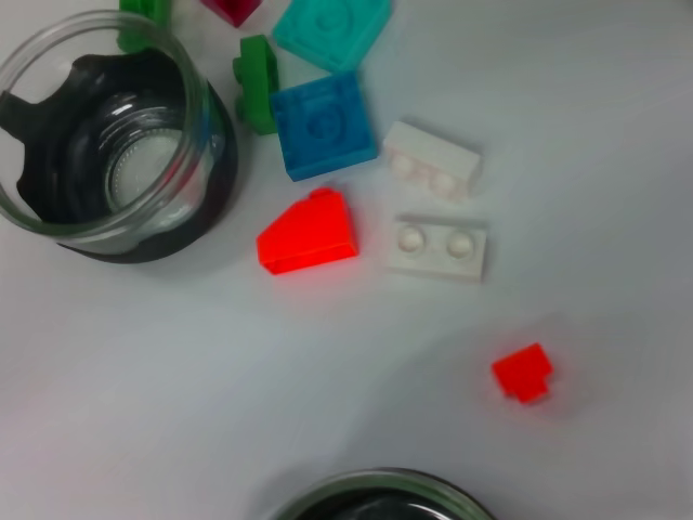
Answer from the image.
Q: Give me the width of the small red block at (523, 372), please. A rough figure will do.
A: 17 mm.
Q: What's the distance to the small red block at (523, 372) from the camera position? A rough figure will do.
A: 198 mm.
